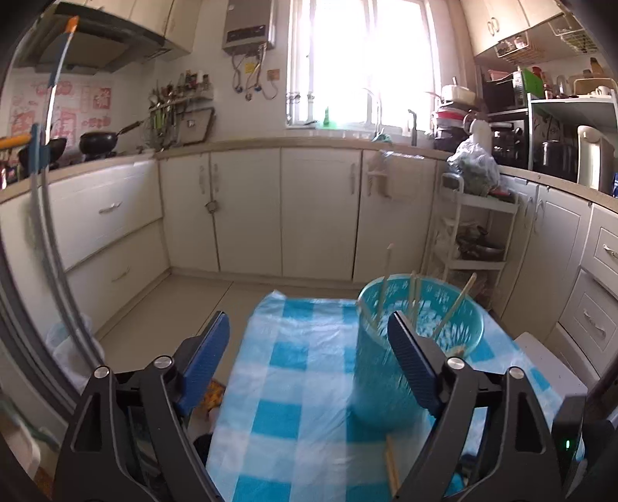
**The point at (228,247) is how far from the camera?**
I'd say 123.6 cm.

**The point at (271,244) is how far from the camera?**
I'd say 120.6 cm.

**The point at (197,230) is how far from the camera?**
I'd say 120.7 cm.

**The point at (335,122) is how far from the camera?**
I'd say 145.8 cm.

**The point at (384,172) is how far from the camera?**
I'd say 90.4 cm.

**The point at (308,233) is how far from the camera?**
I'd say 115.9 cm.

